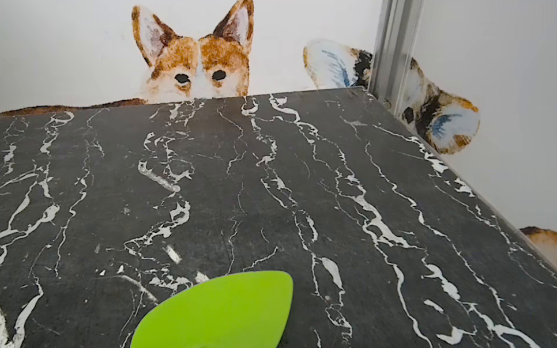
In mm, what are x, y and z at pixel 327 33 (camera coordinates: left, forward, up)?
(-60, 513, 168)

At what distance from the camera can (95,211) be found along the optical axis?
304 millimetres

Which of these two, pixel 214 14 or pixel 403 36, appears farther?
pixel 403 36

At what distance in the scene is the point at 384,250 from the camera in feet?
0.941

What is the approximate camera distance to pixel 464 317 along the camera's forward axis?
245 millimetres

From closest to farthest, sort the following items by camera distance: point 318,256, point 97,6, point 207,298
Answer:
1. point 207,298
2. point 318,256
3. point 97,6

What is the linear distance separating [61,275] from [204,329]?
0.375 feet

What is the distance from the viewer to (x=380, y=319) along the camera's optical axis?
0.788ft

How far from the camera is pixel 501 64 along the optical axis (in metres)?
0.399

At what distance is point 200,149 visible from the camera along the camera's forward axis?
38.5 cm

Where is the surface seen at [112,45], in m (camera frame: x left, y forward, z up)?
(0.200, 0.451, 0.142)

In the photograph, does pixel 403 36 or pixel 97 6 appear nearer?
pixel 97 6

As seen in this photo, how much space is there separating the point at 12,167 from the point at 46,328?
19.5 centimetres

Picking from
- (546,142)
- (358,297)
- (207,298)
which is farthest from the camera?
(546,142)

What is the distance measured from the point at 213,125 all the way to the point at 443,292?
27.2cm

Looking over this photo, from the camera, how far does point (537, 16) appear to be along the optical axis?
0.361 m

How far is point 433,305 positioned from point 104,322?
204 millimetres

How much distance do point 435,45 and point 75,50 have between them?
429mm

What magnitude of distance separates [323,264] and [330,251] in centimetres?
1.3

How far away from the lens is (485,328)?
9.41 inches

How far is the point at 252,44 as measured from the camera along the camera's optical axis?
19.43 inches

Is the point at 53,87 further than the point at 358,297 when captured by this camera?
Yes

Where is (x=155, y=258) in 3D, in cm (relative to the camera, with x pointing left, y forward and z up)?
(8.9, 26.7, -5.7)
